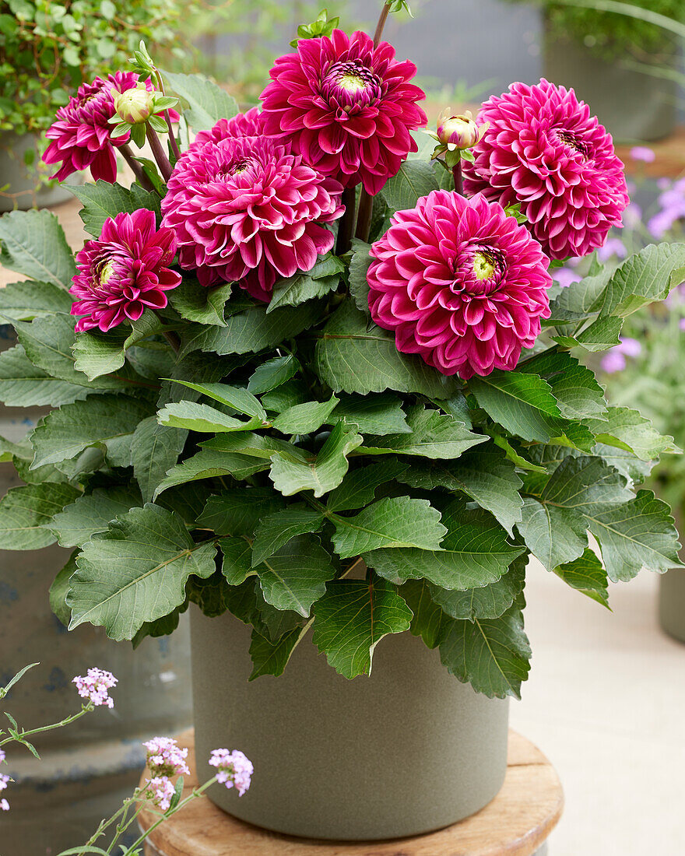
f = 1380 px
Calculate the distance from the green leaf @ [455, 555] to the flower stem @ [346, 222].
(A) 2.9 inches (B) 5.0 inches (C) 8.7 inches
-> C
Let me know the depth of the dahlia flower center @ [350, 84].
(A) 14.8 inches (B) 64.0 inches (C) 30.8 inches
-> C
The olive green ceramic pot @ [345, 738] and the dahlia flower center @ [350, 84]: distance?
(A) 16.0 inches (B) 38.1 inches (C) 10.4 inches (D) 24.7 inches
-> A
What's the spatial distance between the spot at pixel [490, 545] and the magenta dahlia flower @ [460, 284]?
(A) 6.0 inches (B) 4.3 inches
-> A
